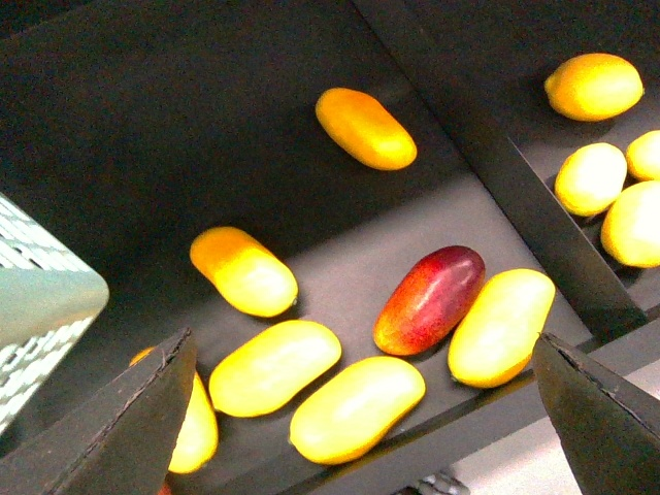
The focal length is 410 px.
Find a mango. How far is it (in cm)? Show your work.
Position in the image: (434, 296)
Edges: (385, 351), (474, 250)
Span in pixels = √((474 − 385)² + (351 − 250)²) = 135 px
Physical span ≈ 12.2 cm
Distance from the camera = focal length × physical span / span in pixels = 410 × 12.2 / 135 = 37.1 cm
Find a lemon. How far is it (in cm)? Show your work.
Position in the image: (594, 87)
Edges: (583, 55), (604, 119)
Span in pixels = √((604 − 583)² + (119 − 55)²) = 67 px
Physical span ≈ 7.2 cm
Distance from the camera = focal length × physical span / span in pixels = 410 × 7.2 / 67 = 44.1 cm
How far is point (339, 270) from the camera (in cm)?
42.8
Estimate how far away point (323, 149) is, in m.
0.49
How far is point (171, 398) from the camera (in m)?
0.09
